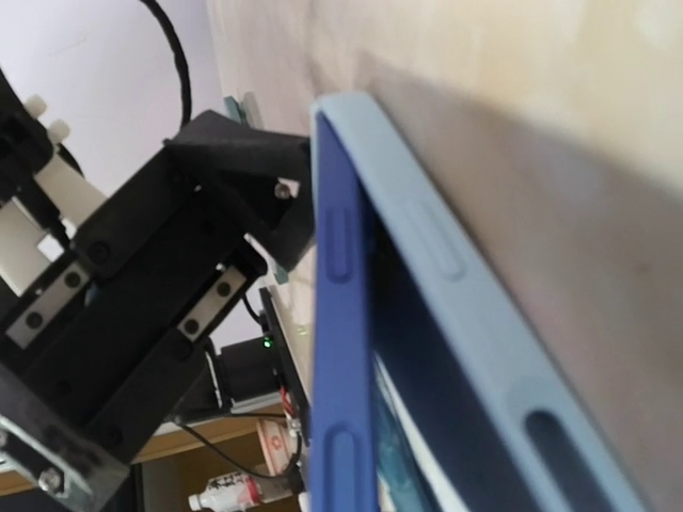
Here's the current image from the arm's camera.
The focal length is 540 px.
> Range to point <158, 294>? I need it in m. Roughly is fine.
~0.20 m
> Taking 0.05 m as the threshold, is point <431, 36> beyond it from the camera?
yes
> What is the distance between the camera and point <540, 312>? I need it in m. Roughly is fine.
~0.07 m
> What distance separates point <173, 360> from the camera? I need it in m. Roughly is fine.
~0.19 m
> Report the point-to-point distance between point <340, 89> and point <540, 312>. I need it in m. Roughly is fine.
~0.09 m
> what is distance of point <624, 411> to the camera
I need it in m. Roughly is fine.
~0.06 m
> Which has the larger distance to the camera, point <340, 89> or point <82, 28>?
point <82, 28>
